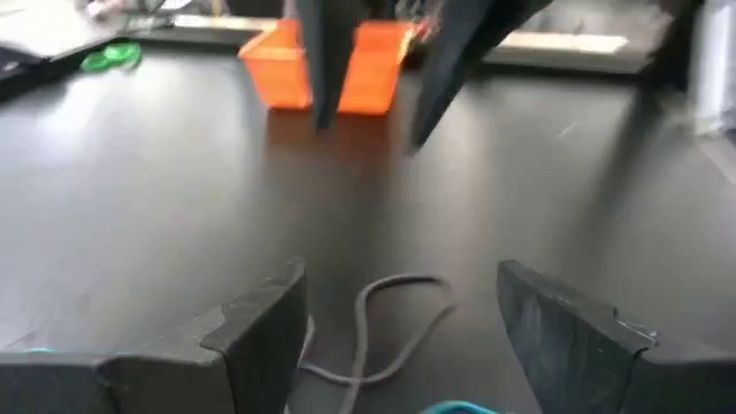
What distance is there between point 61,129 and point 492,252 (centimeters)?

39.3cm.

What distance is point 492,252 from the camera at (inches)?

8.5in.

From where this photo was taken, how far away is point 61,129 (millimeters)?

343mm.

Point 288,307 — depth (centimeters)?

8.4cm.

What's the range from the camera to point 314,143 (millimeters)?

317mm.

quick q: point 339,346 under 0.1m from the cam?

No.

